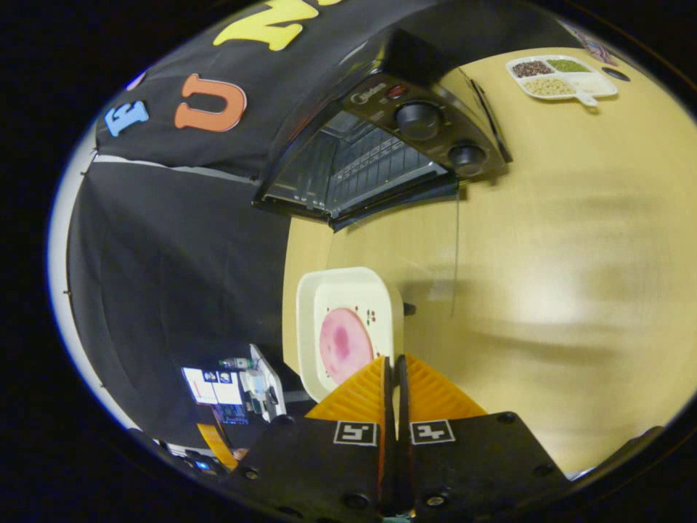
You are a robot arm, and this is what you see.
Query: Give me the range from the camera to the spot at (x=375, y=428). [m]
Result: 0.060
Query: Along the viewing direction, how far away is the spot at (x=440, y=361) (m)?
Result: 0.246
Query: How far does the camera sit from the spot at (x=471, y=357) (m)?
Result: 0.211
